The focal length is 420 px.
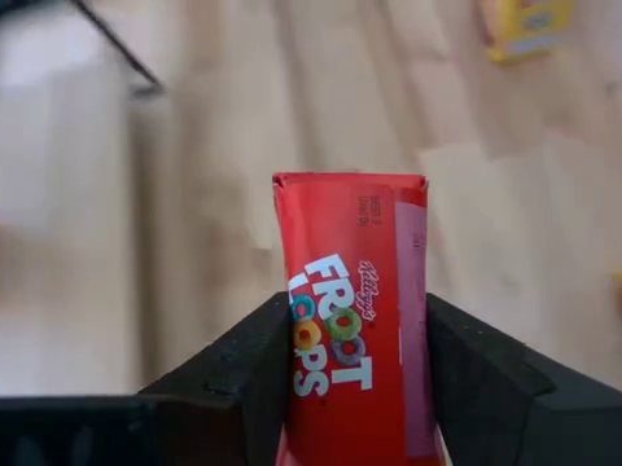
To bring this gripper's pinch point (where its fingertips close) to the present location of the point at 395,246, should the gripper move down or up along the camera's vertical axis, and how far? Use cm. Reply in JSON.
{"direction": "up", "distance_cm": 1.7}

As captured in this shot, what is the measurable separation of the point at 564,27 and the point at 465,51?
0.07 meters

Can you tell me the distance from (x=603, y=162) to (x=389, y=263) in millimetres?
257

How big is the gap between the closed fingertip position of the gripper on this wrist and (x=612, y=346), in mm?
215

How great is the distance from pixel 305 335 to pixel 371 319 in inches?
0.55

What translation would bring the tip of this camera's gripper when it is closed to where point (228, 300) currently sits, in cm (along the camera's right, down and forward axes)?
(-7.1, 2.9, 19.5)

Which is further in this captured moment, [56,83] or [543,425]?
[56,83]

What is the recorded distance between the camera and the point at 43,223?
307mm

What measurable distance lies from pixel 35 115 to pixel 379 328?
36.4 centimetres

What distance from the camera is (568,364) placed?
242 millimetres

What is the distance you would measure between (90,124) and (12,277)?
0.12 metres

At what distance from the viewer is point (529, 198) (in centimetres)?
27.5

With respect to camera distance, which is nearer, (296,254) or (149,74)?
(296,254)

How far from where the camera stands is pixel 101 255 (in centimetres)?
28.7

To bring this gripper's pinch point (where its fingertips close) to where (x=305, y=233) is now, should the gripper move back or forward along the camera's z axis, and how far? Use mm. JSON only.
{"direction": "back", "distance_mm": 17}

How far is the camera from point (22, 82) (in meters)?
0.42

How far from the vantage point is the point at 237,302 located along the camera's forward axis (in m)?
0.30

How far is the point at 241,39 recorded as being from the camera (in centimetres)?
37.1

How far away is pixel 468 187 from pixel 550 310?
3.70 inches

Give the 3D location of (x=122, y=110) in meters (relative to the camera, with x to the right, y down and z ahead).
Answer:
(-0.143, -0.093, 0.320)

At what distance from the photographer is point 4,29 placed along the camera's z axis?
446 mm

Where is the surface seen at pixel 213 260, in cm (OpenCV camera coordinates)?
(-7.3, 2.1, 31.6)

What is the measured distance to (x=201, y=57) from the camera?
376 mm

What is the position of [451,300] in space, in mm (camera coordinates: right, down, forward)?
(91, 44, 268)

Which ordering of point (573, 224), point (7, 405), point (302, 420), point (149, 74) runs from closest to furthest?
point (7, 405) < point (302, 420) < point (573, 224) < point (149, 74)

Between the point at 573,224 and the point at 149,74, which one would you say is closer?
the point at 573,224

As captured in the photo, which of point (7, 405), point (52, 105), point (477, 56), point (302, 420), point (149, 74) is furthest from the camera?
point (149, 74)
